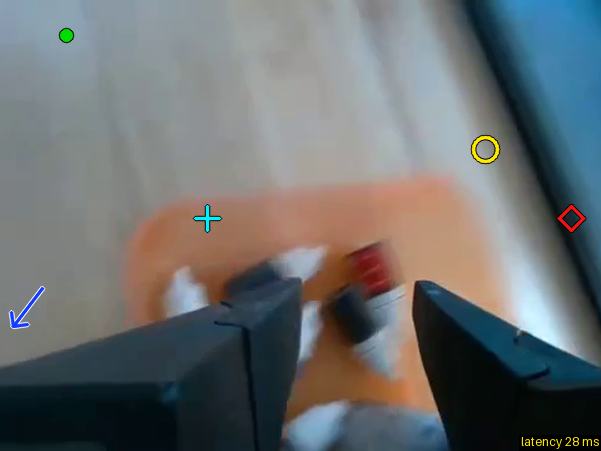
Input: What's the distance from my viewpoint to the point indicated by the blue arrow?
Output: 14.6 cm
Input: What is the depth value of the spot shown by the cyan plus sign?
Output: 18.3 cm
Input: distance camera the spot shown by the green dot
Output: 18.4 cm
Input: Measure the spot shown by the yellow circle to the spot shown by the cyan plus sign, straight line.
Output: 18.9 cm
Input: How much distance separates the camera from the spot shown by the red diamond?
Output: 27.1 cm
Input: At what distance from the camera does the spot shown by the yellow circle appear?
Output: 26.4 cm
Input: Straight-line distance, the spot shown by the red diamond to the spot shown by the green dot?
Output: 31.3 cm
